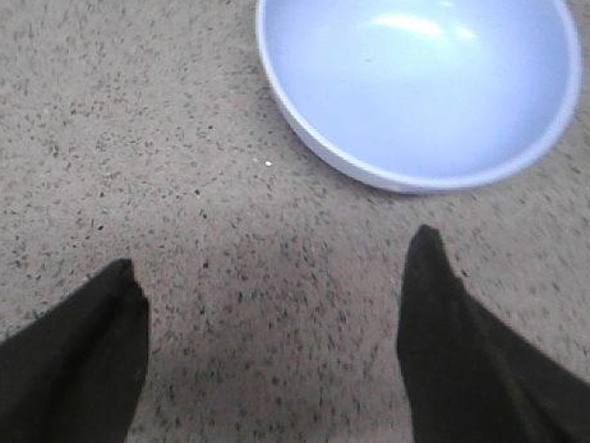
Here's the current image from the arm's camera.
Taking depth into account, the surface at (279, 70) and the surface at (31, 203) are 5 inches apart.
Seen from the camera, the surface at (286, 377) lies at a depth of 10 inches.
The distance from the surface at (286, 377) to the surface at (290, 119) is 4 inches.
